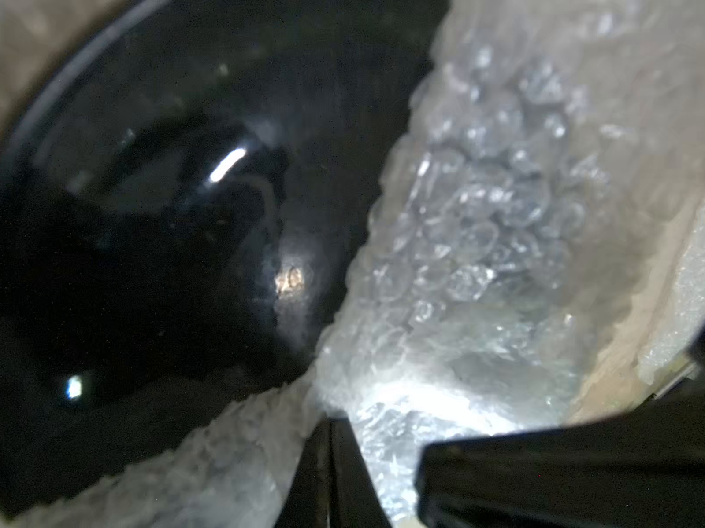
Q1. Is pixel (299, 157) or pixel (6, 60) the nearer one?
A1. Pixel (6, 60)

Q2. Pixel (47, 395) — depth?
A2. 56mm

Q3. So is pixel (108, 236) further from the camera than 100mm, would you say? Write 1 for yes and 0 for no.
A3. 0

